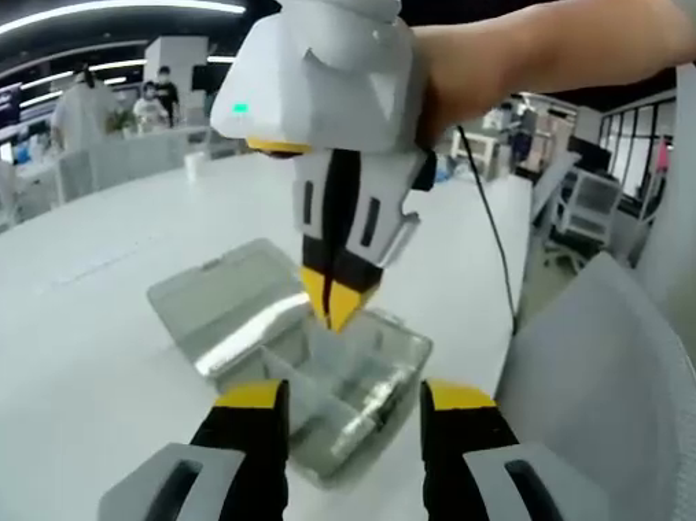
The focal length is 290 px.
How far is pixel [209, 74] from me, looking through this camera?
Options: 110.9 in | 54.8 in
110.9 in
depth check: pixel [515, 313] vs pixel [159, 339], which is farther
Options: pixel [515, 313] | pixel [159, 339]
pixel [515, 313]
Need the farther of pixel [284, 88] and pixel [195, 36] from the camera.
Options: pixel [195, 36] | pixel [284, 88]
pixel [195, 36]
How far away does pixel [128, 321] sit from the point where this was shot?
Options: 11.4 in | 16.8 in
11.4 in
Please report the distance between the lens and pixel [162, 340].
Options: 21.4 in | 10.9 in
10.9 in
How far is pixel [209, 74] away from pixel [162, 340]?
Options: 42.8 in | 150.9 in | 22.8 in | 80.4 in
150.9 in
Distance from pixel [159, 339] to pixel [128, 321]?
Options: 2.6 in | 4.7 in
2.6 in
Measure pixel [515, 313] to pixel [195, 36], straight line.
Options: 141.6 in | 99.7 in | 201.1 in | 285.7 in
201.1 in
